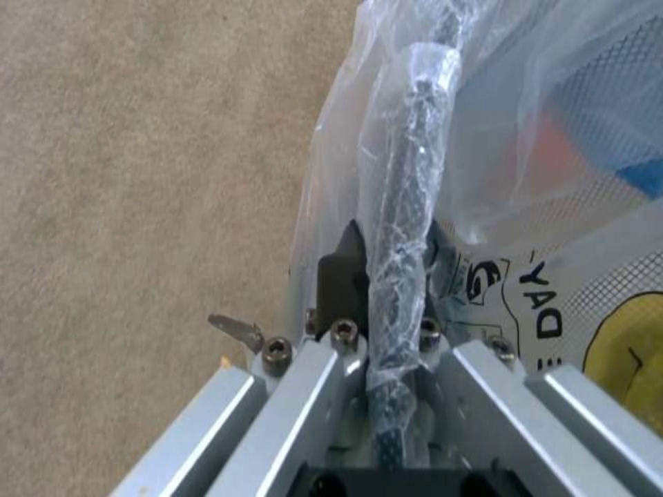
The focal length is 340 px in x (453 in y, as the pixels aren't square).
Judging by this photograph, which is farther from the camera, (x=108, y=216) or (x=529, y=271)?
(x=108, y=216)

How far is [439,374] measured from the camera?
0.098m

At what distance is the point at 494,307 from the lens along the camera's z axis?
10.70 inches

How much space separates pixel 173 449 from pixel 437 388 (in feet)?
0.229

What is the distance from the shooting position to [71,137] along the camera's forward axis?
0.418m

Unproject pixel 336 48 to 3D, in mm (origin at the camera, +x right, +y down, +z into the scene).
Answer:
(7, -231, 516)

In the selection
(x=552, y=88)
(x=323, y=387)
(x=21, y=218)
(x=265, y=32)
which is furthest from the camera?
(x=265, y=32)

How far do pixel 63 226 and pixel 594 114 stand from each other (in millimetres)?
512

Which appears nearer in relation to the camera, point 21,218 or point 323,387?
point 323,387

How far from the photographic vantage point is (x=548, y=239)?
238 mm

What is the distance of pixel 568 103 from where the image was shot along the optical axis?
0.627 feet

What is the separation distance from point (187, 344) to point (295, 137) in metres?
0.250

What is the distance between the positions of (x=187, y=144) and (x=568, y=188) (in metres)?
0.417

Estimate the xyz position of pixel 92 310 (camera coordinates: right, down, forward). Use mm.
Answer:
(-273, 51, 382)

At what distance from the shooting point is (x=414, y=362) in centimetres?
9.7

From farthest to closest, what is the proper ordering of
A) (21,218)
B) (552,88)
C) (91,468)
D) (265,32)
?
(265,32) → (21,218) → (91,468) → (552,88)

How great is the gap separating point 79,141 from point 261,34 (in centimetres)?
26.3

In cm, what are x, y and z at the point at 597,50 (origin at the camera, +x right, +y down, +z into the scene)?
(13.4, -7.6, 17.0)

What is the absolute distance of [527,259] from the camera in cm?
25.1

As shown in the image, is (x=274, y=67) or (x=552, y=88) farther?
(x=274, y=67)

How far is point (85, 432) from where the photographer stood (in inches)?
14.05

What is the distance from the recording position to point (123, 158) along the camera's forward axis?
0.425 m

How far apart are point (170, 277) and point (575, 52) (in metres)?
0.409
